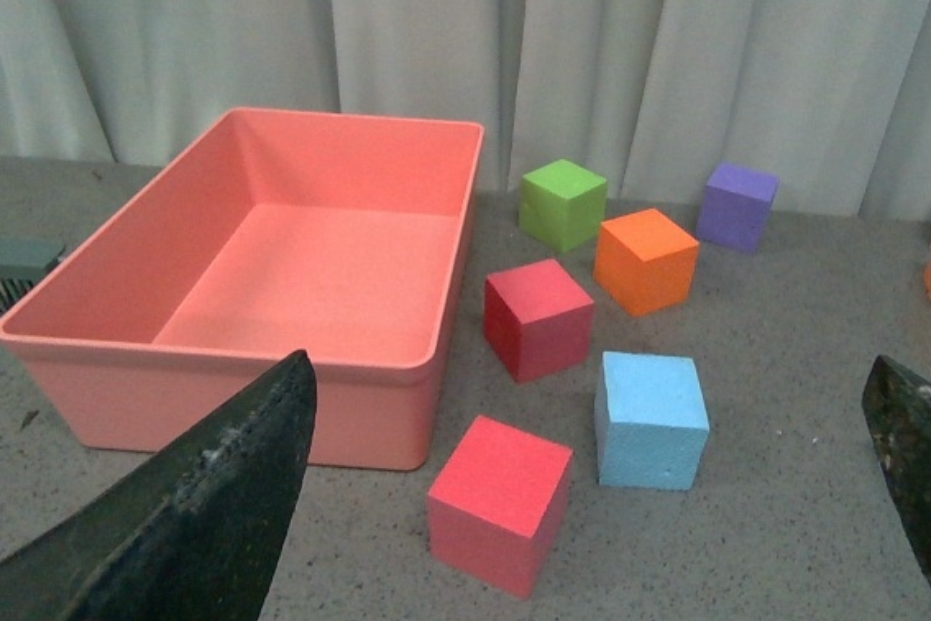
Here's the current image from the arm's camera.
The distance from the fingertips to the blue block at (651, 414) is 12 inches.
